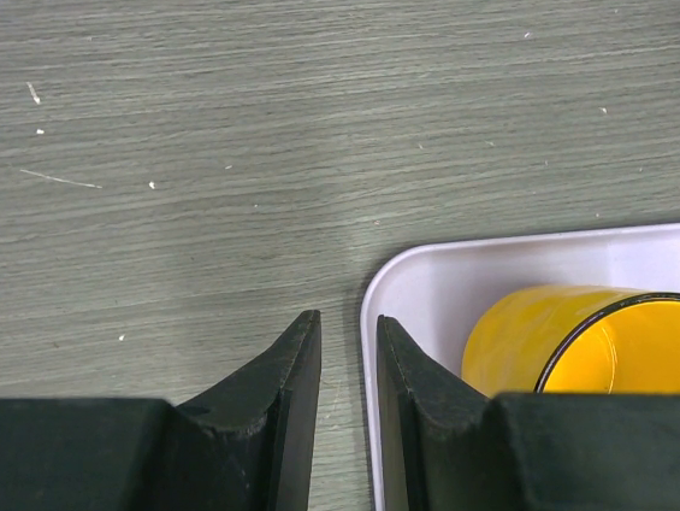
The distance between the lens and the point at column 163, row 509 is 3.6 centimetres.
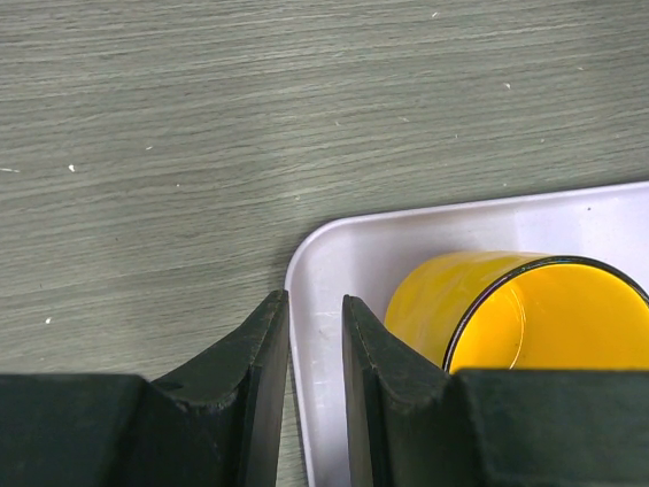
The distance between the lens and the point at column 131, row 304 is 21.4 centimetres.
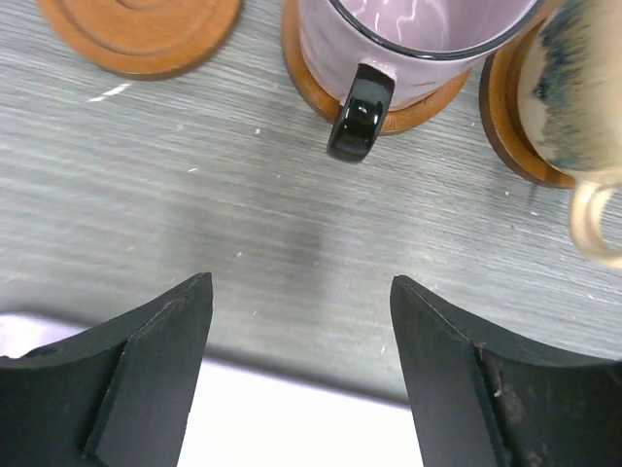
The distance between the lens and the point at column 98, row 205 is 21.2 centimetres.
